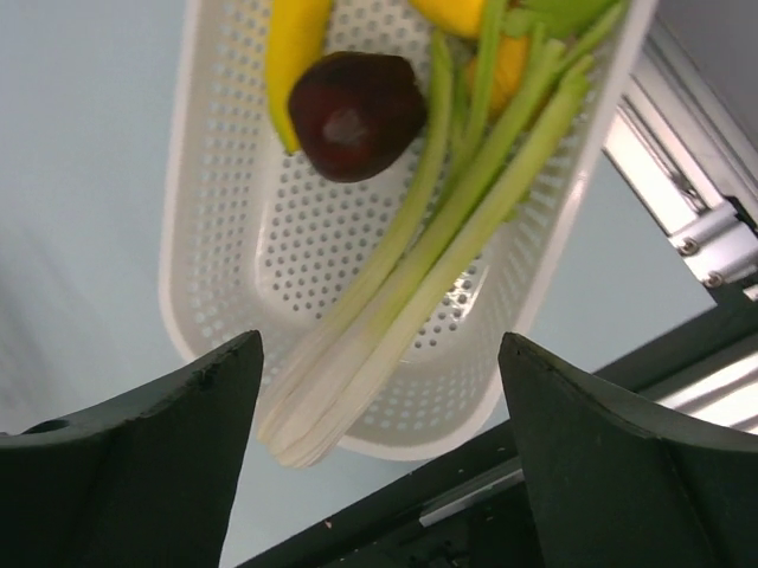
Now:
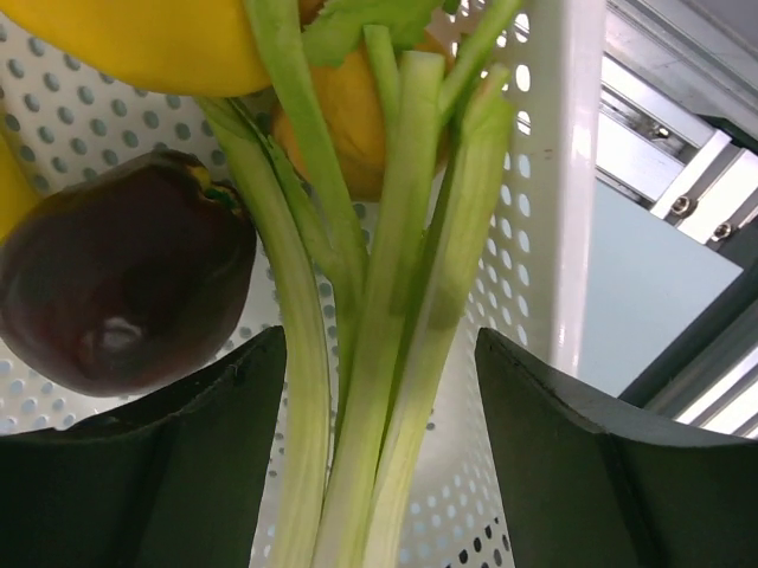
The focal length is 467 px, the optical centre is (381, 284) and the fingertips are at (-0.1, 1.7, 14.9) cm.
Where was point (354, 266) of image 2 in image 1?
[469, 153]
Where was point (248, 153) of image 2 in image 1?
[444, 68]
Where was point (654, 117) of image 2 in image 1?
[688, 179]
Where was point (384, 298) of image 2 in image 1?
[482, 160]
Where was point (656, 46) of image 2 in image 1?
[708, 142]
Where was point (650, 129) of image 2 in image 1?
[683, 186]
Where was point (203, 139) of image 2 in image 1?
[422, 54]
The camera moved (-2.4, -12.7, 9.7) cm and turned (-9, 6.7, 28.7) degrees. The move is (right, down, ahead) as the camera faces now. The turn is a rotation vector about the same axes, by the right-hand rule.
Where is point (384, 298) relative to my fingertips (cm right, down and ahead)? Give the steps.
Same point in image 1: (482, 160)
Lens distortion: small
Corrected for the turn = (482, 160) rotated by (9, -6.7, -28.7) degrees = (339, 60)
Disparity in y = 60 − 298 = -238 px
Pixels from centre = 60 − 284 = -224 px
Depth = (focal length × move down − pixels from centre × move ahead) ÷ disparity = (467 × (-12.7) − (-224) × 9.7) ÷ (-238) = (-5930.9 − (-2172.8)) ÷ (-238) = -3758.1 ÷ (-238) = 15.8 cm
Right of the camera = (x − centre x) × depth ÷ focal length = (384 − 381) × 15.8 ÷ 467 = 0.1 cm
Down from the camera = (y − centre y) × depth ÷ focal length = (298 − 284) × 15.8 ÷ 467 = 0.5 cm
Offset = (right, down, depth) − fingertips = (0.1, 0.5, 15.8) − (-0.1, 1.7, 14.9) = (0.2, -1.2, 0.9) cm
If I closed now, would that point be between the fingertips? maybe
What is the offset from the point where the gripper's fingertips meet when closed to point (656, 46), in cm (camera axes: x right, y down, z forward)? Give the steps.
Same point in image 1: (708, 142)
Lens distortion: small
Corrected for the turn = (708, 142) rotated by (9, -6.7, -28.7) degrees = (533, -62)
Disparity in x = 533 − 656 = -123 px
Pixels from centre = 533 − 381 = 152 px
Depth = (focal length × move right − pixels from centre × move ahead) ÷ disparity = (467 × (-2.4) − 152 × 9.7) ÷ (-123) = (-1120.8 − 1474.4) ÷ (-123) = -2595.2 ÷ (-123) = 21.1 cm
Right of the camera ≈ 12.7 cm
Down from the camera ≈ -10.9 cm
Offset = (right, down, depth) − fingertips = (12.7, -10.9, 21.1) − (-0.1, 1.7, 14.9) = (12.8, -12.6, 6.2) cm
If I closed now, would that point be between the fingertips? no
